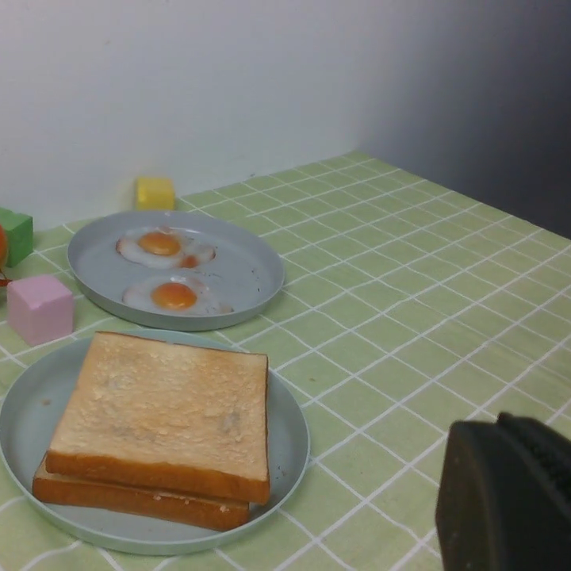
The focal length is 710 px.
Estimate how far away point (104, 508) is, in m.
0.384
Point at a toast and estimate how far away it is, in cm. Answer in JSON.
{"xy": [164, 421], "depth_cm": 39.5}
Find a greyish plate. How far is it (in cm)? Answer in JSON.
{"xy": [245, 272], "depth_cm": 64.2}
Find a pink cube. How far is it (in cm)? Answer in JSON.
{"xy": [40, 298], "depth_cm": 50.1}
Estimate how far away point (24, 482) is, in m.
0.392
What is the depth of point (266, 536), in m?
0.389
